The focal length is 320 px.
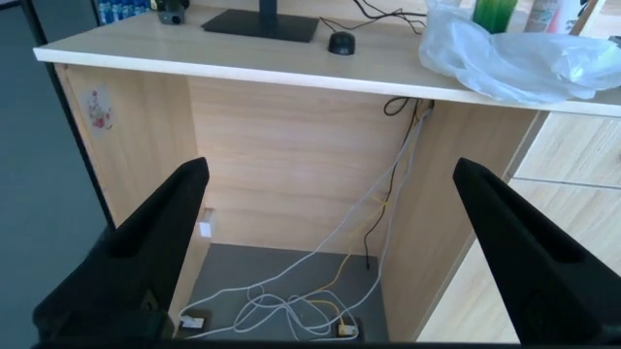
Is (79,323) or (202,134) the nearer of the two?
(79,323)

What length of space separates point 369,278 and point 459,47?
98.9 centimetres

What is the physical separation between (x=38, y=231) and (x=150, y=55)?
3.975 ft

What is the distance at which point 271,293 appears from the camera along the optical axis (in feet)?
3.907

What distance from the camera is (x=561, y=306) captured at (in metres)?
0.074

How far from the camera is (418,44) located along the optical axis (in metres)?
0.679

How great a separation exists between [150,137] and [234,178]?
403 mm

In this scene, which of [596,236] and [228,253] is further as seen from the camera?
[228,253]

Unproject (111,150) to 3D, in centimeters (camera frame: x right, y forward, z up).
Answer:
(-40.0, 63.6, 6.1)

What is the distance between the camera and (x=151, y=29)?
61.1 cm

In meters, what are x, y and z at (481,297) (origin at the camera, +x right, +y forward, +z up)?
(0.429, 0.774, -0.288)

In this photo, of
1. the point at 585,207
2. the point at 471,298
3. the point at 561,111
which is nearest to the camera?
the point at 561,111

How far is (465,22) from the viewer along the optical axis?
0.454 metres

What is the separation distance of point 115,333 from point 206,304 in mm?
1208

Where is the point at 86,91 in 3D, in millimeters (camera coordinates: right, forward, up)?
(-390, 551, 158)

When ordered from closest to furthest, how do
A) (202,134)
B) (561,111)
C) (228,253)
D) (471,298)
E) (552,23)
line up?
1. (552,23)
2. (561,111)
3. (471,298)
4. (202,134)
5. (228,253)

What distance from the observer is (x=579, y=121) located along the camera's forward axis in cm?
50.2

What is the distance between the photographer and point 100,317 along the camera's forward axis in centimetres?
6.5

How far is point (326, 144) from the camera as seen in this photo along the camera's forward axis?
3.405 ft

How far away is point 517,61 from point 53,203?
1.593 m

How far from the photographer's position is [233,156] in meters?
1.088

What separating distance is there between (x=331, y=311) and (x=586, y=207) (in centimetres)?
83.6

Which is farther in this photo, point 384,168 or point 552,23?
point 384,168
